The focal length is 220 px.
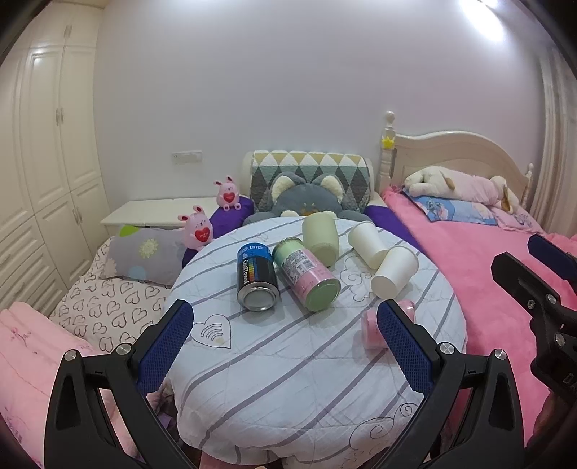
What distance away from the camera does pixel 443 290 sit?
1.163 feet

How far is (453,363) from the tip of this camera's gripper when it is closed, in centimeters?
10.0

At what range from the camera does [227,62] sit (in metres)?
1.008

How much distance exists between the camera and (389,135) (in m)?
1.120

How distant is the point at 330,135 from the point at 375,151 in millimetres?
305

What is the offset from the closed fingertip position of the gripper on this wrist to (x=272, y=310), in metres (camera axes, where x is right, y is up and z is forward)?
(-0.018, -0.083, 0.211)

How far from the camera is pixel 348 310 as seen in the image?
1.110 feet

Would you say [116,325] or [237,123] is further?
[237,123]

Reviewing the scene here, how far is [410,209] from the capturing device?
1076mm

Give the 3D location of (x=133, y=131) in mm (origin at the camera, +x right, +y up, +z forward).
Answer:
(-1125, 788, 1247)

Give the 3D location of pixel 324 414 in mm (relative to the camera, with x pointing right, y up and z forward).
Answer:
(47, -203, 192)

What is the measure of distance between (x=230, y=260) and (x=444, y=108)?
160.0 cm

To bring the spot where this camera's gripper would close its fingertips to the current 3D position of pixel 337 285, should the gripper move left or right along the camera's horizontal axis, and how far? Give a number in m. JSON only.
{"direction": "right", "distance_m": 0.083}

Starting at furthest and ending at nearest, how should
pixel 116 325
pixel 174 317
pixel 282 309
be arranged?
pixel 116 325 → pixel 282 309 → pixel 174 317

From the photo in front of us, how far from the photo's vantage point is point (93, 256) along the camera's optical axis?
54.41 inches

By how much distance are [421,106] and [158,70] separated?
176.0 cm

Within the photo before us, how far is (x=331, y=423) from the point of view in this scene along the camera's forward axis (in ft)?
0.593

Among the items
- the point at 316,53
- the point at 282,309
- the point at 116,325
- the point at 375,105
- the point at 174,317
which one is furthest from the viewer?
the point at 375,105

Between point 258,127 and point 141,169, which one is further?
point 141,169

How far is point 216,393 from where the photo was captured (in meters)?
0.214

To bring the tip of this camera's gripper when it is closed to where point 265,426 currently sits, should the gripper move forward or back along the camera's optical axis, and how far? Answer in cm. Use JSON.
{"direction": "forward", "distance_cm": 5.1}

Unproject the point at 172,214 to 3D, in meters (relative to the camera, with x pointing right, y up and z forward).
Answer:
(-0.703, 0.145, 1.278)

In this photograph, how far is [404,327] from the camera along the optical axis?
8.1cm

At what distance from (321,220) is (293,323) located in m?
0.232

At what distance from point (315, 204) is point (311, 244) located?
66.4cm

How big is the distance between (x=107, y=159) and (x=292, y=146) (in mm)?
1548

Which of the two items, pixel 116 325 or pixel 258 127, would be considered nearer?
pixel 116 325
